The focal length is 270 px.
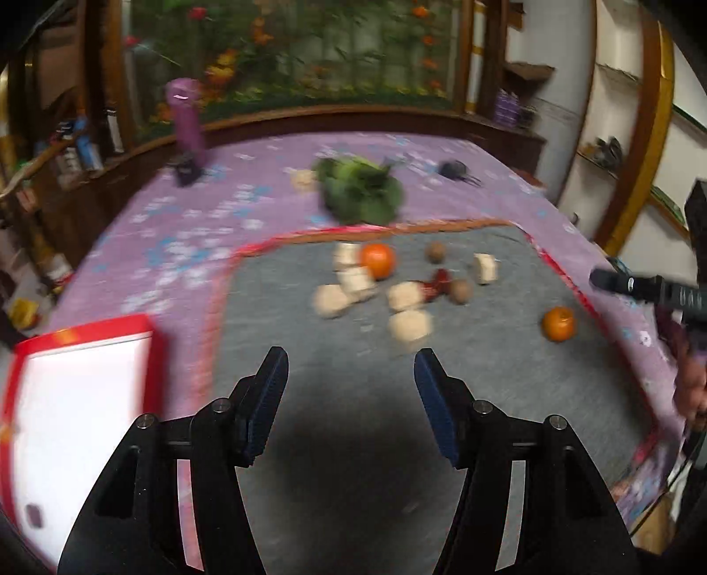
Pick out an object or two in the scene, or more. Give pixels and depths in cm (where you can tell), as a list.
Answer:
- purple flowered cloth [185,221]: 35.4 cm
- red-rimmed white tray [84,389]
- purple bottle [188,119]: 41.9 cm
- grey mat [309,376]: 18.9 cm
- small red fruit [437,283]: 23.9 cm

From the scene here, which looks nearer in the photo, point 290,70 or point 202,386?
point 202,386

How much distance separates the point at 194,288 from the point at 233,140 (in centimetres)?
117.7

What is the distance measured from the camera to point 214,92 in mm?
935

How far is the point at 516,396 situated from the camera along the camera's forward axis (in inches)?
6.81

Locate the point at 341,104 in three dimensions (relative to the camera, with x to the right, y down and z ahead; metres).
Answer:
(-0.040, -0.921, 1.133)

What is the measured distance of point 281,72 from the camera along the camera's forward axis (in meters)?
0.979

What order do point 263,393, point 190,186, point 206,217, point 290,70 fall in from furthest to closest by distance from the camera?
point 290,70
point 190,186
point 206,217
point 263,393

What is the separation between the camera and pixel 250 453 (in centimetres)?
6.4

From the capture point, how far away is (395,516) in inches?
4.72

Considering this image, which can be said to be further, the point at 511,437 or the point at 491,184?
the point at 491,184

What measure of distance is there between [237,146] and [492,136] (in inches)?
52.45

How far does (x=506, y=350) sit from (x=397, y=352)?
0.327 feet

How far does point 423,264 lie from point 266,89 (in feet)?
4.268

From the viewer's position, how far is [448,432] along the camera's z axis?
69 millimetres

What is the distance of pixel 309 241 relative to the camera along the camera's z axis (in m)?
0.287

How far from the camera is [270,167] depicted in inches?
19.03

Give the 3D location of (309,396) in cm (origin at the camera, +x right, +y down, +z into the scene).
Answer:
(-2.7, 7.5, 17.8)
